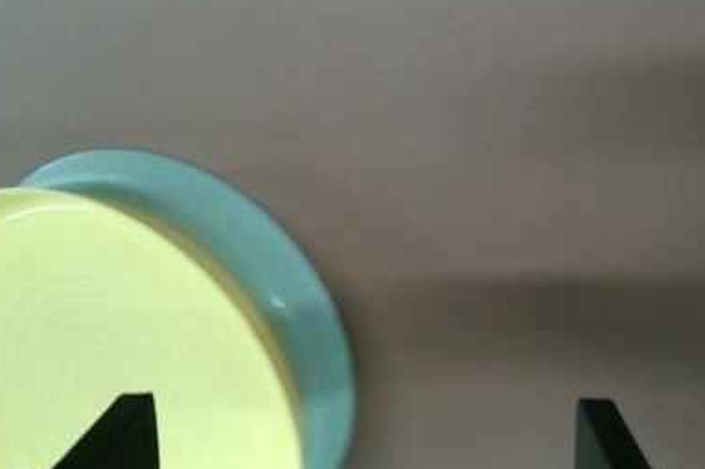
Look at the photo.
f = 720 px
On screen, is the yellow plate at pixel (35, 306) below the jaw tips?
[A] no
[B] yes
[A]

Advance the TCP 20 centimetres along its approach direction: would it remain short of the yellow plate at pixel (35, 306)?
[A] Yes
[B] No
[B]

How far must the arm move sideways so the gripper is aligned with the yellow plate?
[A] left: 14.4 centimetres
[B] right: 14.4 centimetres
[A]

